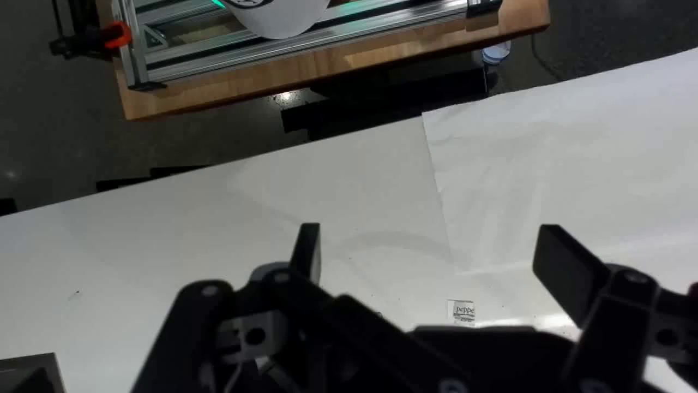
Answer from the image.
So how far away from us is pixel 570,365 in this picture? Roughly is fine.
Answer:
I'd say 75 mm.
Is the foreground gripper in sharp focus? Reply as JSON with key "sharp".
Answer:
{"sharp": false}
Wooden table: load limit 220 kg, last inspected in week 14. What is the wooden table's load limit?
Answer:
220 kg
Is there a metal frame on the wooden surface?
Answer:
Yes, at the top.
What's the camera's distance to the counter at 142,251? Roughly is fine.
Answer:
It's 515 mm away.
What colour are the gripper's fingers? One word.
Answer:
Black
